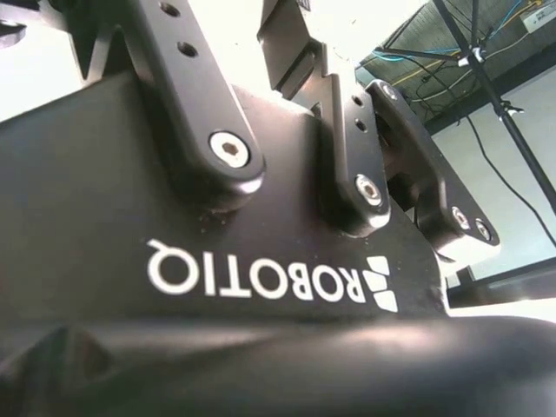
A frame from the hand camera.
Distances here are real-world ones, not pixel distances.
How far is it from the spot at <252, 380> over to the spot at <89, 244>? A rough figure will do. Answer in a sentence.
The spot at <89, 244> lies at a distance from the spot at <252, 380> of about 4 cm.
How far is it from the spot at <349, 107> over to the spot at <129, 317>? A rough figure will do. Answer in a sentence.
The spot at <129, 317> lies at a distance from the spot at <349, 107> of about 10 cm.
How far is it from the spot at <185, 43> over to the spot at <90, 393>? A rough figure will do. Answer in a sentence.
The spot at <90, 393> lies at a distance from the spot at <185, 43> of about 8 cm.
